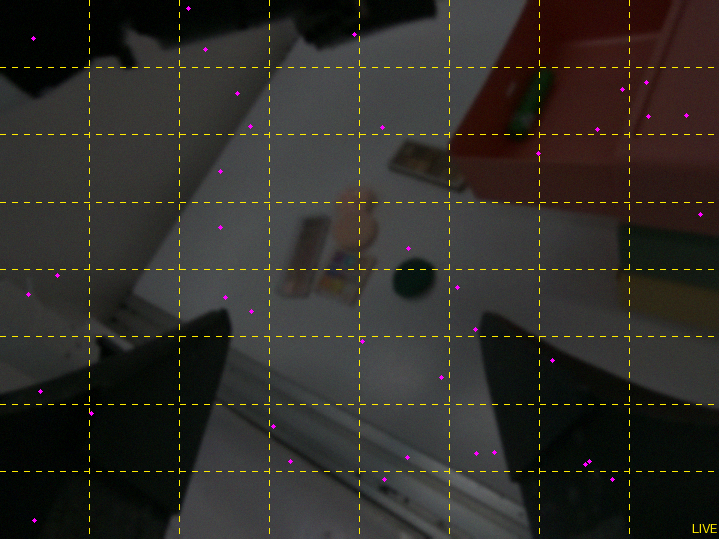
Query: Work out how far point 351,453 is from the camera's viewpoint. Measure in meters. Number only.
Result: 0.471
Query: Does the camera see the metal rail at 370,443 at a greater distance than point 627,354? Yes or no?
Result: Yes.
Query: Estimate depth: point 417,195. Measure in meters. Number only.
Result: 0.594
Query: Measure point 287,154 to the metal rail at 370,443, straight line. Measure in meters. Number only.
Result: 0.520
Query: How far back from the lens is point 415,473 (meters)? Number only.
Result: 0.432
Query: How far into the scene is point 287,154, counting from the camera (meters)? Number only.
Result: 0.780
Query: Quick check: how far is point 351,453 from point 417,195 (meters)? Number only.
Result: 0.331
